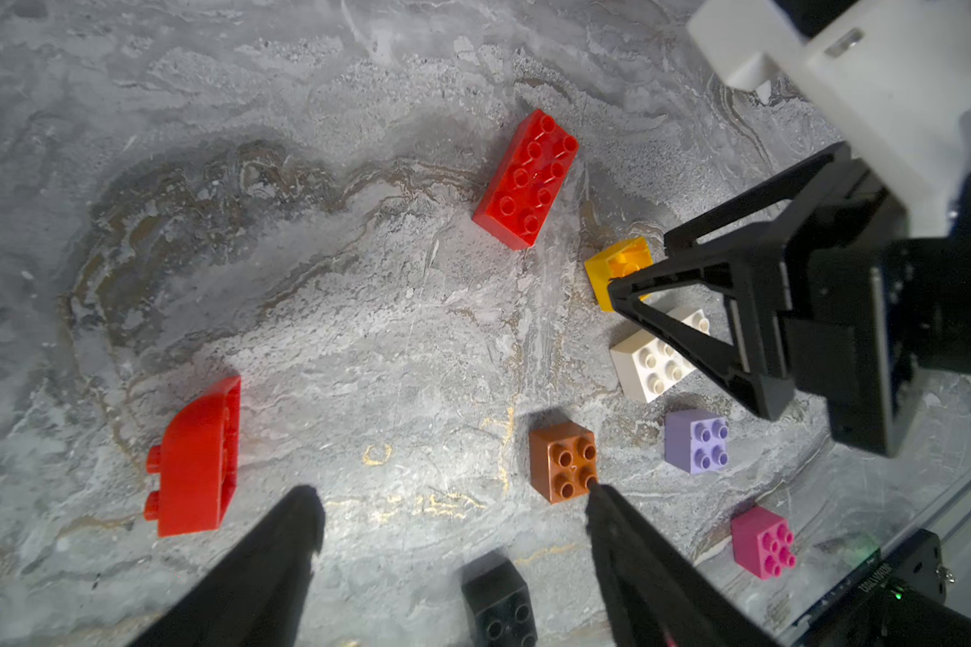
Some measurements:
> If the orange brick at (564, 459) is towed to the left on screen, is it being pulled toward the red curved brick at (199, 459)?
yes
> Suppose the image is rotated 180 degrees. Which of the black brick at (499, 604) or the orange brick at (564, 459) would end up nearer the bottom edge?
the orange brick
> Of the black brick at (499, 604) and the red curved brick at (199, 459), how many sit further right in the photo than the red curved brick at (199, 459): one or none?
one
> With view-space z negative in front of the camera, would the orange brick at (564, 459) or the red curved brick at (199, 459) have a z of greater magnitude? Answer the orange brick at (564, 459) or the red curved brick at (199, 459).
the orange brick
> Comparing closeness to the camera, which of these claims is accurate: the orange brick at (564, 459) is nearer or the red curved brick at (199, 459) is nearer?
the red curved brick is nearer
